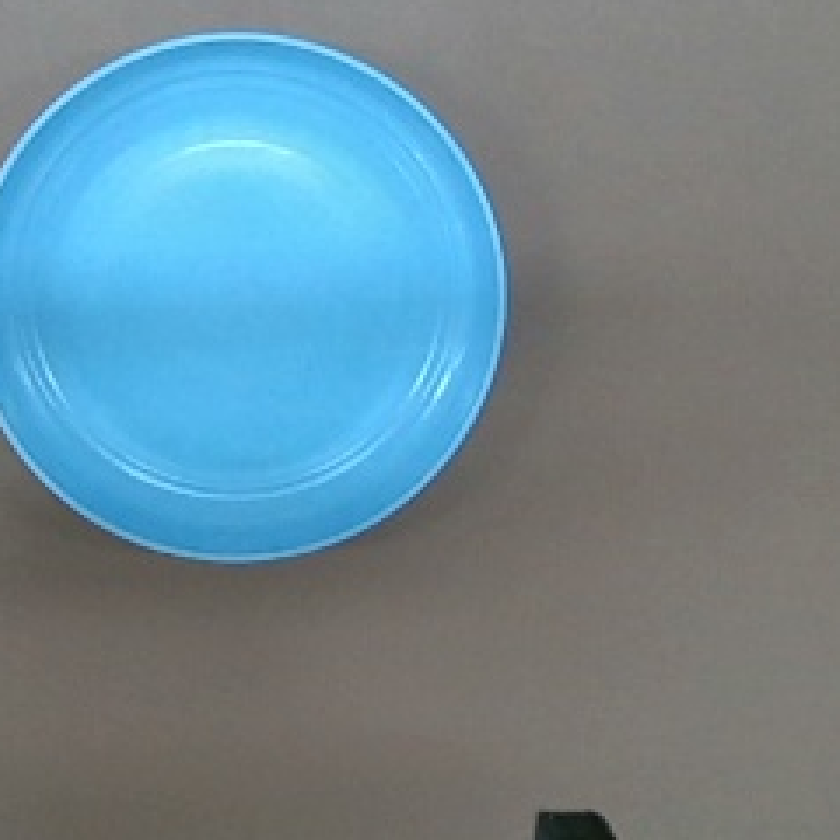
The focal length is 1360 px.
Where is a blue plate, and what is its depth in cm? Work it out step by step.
Position in the image: (239, 299)
Opposite edges: (119, 532), (355, 60)
Size in the image = √((355 − 119)² + (532 − 60)²) = 528 px
True size ≈ 19.7 cm
Distance from the camera = focal length × true size ÷ size in the image = 1360 × 19.7 ÷ 528 = 50.7 cm
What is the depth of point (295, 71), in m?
0.491
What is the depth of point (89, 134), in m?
0.498
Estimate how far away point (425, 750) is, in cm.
56.2
